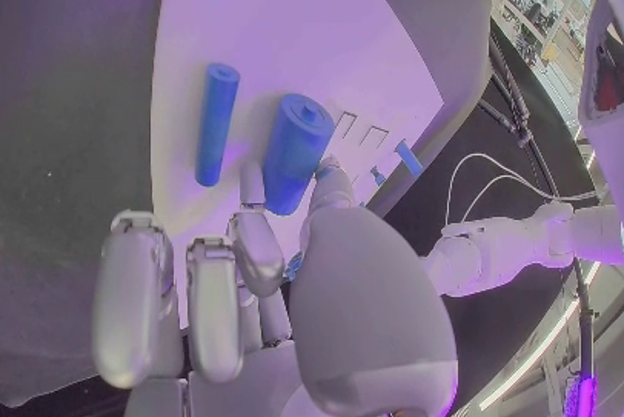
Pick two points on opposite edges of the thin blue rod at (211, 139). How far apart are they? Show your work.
Actual span ≈ 4.9 cm
Opposite edges: (204, 185), (224, 65)
Span in the image = √((224 - 204)² + (185 - 65)²) = 122 px
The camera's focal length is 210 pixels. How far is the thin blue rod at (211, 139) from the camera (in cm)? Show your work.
Depth = focal length × actual span / span in the image = 210 × 4.9 / 122 = 8.4 cm
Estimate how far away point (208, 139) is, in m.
0.085
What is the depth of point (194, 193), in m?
0.120
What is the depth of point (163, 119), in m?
0.077
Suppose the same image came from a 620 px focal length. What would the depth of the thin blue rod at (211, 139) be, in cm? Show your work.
Depth = focal length × actual span / span in the image = 620 × 4.9 / 122 = 24.9 cm
